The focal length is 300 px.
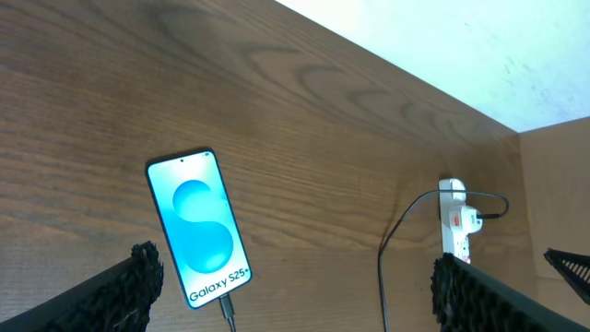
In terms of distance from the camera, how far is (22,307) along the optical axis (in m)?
0.240

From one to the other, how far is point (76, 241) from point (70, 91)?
0.139m

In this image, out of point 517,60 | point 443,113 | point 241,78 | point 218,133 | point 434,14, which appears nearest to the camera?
point 218,133

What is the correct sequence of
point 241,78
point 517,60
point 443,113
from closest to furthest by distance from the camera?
point 241,78 → point 517,60 → point 443,113

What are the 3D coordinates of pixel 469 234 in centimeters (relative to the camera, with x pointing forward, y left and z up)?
(64.1, -37.1, -14.7)

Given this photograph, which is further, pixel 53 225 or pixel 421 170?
pixel 421 170

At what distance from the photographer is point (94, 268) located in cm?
27.0

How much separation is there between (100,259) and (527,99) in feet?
2.832

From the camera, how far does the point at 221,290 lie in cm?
32.1

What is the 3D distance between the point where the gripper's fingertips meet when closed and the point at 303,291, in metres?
0.320

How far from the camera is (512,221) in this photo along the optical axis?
768 mm

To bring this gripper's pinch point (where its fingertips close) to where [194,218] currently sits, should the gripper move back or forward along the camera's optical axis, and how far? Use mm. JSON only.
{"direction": "forward", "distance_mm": 222}

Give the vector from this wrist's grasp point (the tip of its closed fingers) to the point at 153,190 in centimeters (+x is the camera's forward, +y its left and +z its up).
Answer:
(20.6, 14.5, 1.0)

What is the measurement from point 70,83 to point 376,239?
44.1 centimetres

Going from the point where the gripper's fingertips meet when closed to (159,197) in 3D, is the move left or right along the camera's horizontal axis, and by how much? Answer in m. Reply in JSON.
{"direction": "left", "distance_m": 0.139}

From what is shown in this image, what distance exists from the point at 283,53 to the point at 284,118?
0.097 meters

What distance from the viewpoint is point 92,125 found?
286 millimetres

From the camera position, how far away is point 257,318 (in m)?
0.348

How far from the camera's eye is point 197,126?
34.4 centimetres

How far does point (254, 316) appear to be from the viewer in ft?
1.135

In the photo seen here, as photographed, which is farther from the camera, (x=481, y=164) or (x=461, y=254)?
(x=481, y=164)

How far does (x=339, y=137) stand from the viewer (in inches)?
18.43

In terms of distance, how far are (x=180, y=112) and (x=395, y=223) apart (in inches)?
14.93

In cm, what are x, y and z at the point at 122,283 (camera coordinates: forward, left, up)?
(8.1, 4.8, -3.2)

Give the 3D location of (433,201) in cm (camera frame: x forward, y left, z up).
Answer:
(58.3, -26.6, -6.8)

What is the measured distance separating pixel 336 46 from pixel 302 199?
267 millimetres

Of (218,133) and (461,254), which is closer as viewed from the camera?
(218,133)
